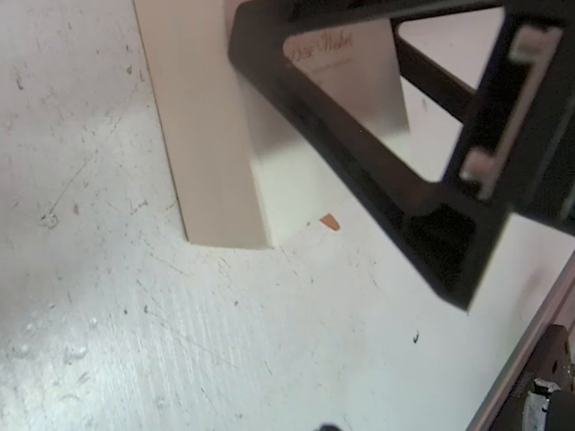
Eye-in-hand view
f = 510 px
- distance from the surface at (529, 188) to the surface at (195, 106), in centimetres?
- 8.7 cm
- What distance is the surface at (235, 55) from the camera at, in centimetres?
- 14.3 cm
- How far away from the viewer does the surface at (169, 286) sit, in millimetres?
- 164 mm
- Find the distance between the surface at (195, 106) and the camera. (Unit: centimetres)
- 15.3 cm
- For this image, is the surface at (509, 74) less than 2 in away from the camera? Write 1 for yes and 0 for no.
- 0
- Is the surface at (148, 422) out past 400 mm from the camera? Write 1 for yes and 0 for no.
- 0
